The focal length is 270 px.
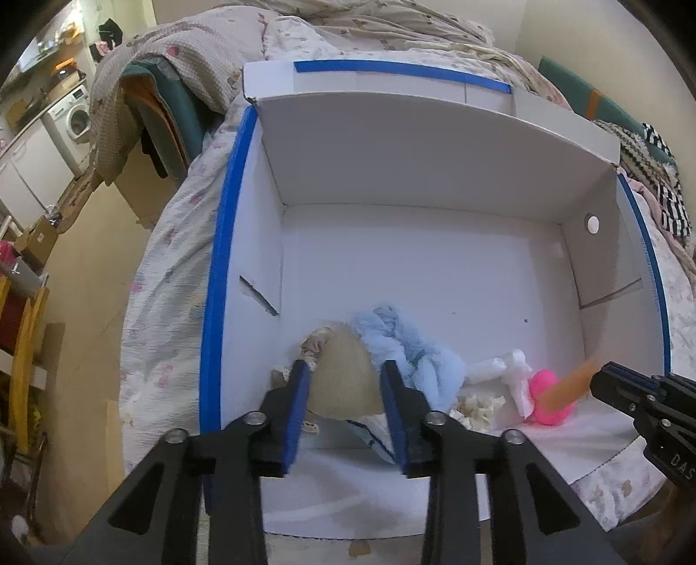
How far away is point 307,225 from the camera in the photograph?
0.242 metres

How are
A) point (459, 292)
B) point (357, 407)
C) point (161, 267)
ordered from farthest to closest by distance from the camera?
point (161, 267)
point (459, 292)
point (357, 407)

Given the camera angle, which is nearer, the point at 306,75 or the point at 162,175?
the point at 306,75

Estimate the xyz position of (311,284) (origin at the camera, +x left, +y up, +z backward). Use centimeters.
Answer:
(3.1, -0.2, -22.4)

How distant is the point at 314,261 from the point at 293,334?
6.5cm

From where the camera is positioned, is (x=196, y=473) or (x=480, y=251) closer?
(x=196, y=473)

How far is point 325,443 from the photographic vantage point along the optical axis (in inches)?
6.97

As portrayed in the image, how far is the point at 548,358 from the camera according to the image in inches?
7.97

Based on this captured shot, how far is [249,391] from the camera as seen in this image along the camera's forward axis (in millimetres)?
129

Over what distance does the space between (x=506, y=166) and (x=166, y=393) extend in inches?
13.96

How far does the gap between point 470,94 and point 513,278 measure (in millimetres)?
292

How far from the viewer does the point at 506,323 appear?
8.42 inches

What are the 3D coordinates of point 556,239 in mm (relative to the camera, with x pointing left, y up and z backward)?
(-246, 54, -246)

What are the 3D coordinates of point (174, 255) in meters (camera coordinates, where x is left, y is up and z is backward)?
(0.190, 0.032, -0.251)

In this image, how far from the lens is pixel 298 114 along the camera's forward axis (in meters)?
0.149

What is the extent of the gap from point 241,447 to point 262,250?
0.132 m

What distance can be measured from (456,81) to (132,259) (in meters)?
1.194

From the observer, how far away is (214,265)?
103 millimetres

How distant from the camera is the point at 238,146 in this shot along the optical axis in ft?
0.409

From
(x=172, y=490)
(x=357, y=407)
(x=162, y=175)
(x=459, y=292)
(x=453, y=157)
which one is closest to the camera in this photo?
(x=172, y=490)

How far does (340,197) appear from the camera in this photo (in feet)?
0.783

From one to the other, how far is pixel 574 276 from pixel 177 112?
607 mm
